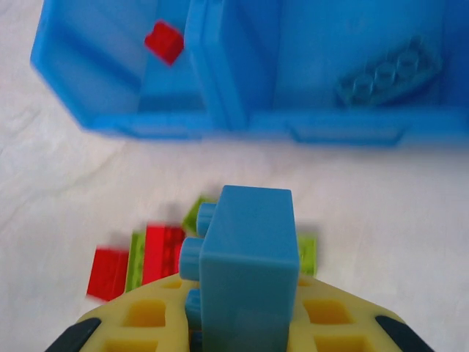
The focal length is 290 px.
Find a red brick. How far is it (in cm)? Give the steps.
Position in the image: (164, 42)
Endpoints: (151, 31), (180, 53)
Span in the image = √((180 - 151)² + (53 - 31)²) = 36 px
True span ≈ 3.6 cm
Depth = focal length · true span / span in the image = 290 · 3.6 / 36 = 29.0 cm
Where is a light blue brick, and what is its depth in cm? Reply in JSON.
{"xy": [249, 264], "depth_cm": 5.5}
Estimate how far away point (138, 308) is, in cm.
6.7
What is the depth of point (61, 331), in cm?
30.7
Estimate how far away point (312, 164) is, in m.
0.24
